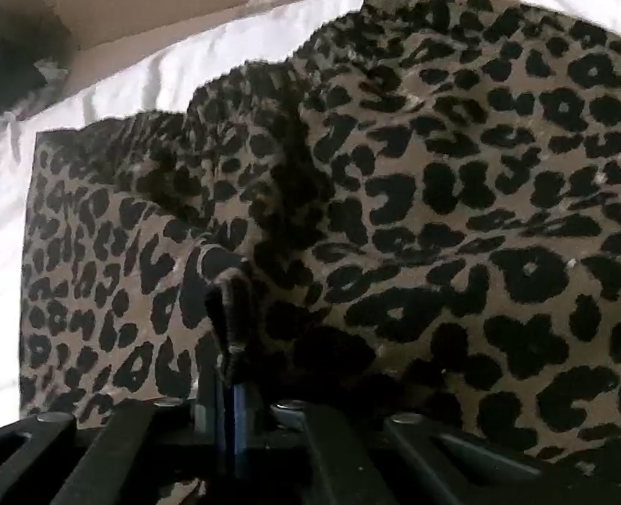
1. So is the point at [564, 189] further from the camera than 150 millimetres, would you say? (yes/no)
Yes.
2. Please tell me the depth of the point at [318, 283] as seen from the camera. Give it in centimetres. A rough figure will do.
Approximately 24 centimetres.
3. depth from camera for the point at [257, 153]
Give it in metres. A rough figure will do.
Approximately 0.29 metres.
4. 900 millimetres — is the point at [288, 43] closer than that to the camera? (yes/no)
Yes.
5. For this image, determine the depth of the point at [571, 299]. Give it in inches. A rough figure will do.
Approximately 7 inches.
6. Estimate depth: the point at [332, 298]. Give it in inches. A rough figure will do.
Approximately 9 inches.
